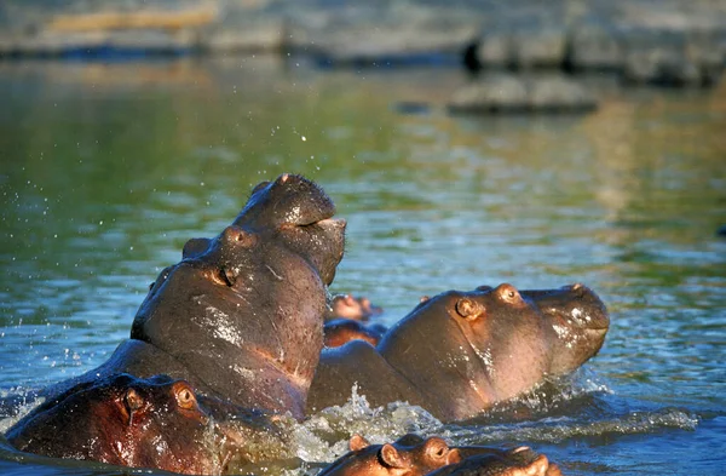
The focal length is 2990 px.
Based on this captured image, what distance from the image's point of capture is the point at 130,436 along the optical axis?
11.2 metres

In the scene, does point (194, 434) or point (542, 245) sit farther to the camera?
point (542, 245)

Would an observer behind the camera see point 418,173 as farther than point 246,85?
No

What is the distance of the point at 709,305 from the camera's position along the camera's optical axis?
2142cm

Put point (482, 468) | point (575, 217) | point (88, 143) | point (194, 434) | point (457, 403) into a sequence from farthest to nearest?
point (88, 143)
point (575, 217)
point (457, 403)
point (194, 434)
point (482, 468)

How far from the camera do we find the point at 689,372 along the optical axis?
17625mm

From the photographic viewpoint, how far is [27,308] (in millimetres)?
21109

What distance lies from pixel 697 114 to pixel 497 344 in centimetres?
4180

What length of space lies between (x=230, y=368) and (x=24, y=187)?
2305 centimetres

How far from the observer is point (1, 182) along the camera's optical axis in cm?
3641

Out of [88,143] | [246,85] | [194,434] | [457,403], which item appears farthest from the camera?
[246,85]

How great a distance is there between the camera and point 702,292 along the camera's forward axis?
22406 millimetres

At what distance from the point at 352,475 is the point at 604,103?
53.7 m

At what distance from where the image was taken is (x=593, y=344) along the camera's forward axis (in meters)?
15.9

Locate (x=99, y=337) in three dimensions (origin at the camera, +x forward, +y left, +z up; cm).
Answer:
(1916, 169, -64)

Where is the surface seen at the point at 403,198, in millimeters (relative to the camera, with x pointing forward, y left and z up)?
(33656, -457, 450)

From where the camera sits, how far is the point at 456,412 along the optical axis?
1471cm

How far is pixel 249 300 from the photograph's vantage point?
13.0 m

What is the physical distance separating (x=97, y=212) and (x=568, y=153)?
577 inches

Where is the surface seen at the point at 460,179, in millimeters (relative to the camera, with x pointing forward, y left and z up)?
(37469, -1223, 729)

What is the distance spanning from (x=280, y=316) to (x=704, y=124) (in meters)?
40.1

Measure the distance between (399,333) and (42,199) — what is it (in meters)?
18.7

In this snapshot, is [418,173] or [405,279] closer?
[405,279]
